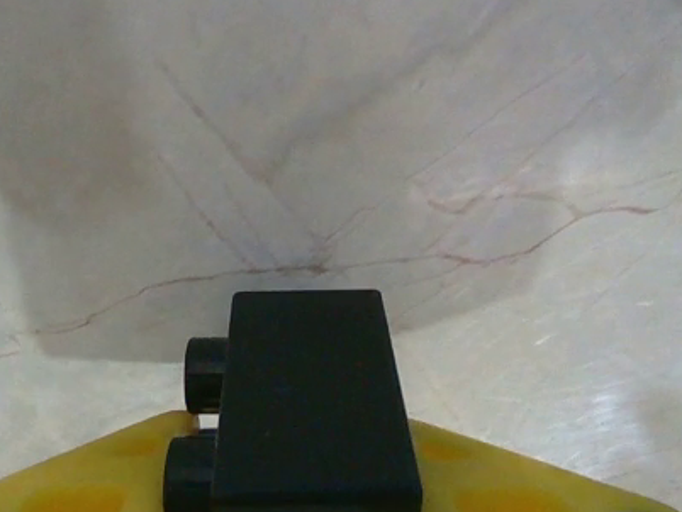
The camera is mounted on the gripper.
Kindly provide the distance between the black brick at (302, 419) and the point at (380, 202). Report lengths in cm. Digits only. 3.6
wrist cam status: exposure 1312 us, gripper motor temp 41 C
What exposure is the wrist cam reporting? The wrist cam exposure is 1312 us.
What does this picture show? A black block with two dark round knobs on its left side sits between yellow gripper fingers, in front of a pale marble-like surface with reddish-brown veins.
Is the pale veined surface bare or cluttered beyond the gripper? Bare
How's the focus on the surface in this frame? A bit soft and grainy
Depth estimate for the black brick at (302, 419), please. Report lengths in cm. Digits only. 7.2
